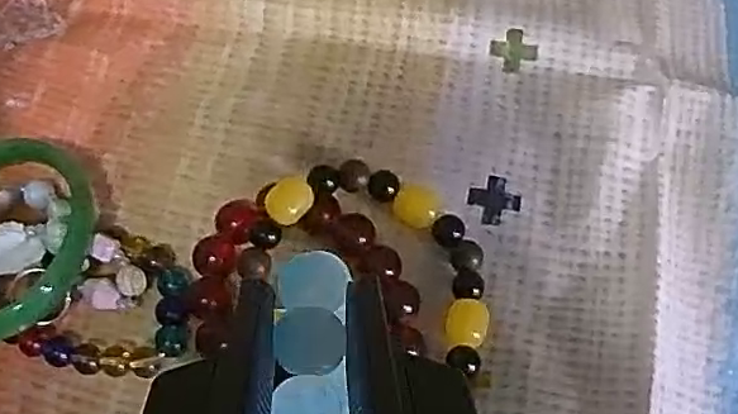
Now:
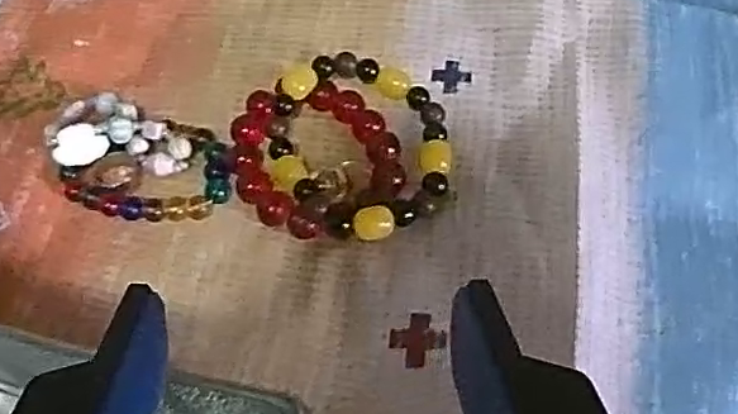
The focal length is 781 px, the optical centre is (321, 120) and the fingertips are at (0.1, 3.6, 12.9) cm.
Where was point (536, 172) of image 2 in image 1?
[597, 351]
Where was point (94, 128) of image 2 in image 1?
[24, 230]
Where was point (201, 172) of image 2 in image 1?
[153, 313]
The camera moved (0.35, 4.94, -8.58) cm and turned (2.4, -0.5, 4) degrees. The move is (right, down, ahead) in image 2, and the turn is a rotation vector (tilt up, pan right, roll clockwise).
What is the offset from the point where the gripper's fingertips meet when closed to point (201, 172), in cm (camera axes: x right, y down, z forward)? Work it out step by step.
Match in image 1: (153, 313)
Lens distortion: small
With the camera's turn undone = (153, 313) rotated by (-2.4, 0.5, -4) degrees = (173, 359)
Parallax in y = 359 − 172 = 187 px
Pixels from centre = 359 − 120 = 239 px
Depth = (focal length × move down − pixels from centre × move ahead) / parallax = (781 × 4.94 − 239 × (-8.58)) / 187 = (3858.14 − (-2050.62)) / 187 = 5908.76 / 187 = 31.6 cm
Right of the camera = (x − centre x) × depth / focal length = (201 − 321) × 31.6 / 781 = -4.9 cm
Down from the camera = (y − centre y) × depth / focal length = (172 − 120) × 31.6 / 781 = 2.1 cm
From the fingertips = (right, down, depth) − fingertips = (-4.9, 2.1, 31.6) − (0.1, 3.6, 12.9) = (-5.0, -1.5, 18.7) cm
Is that point where the fingertips would close? no
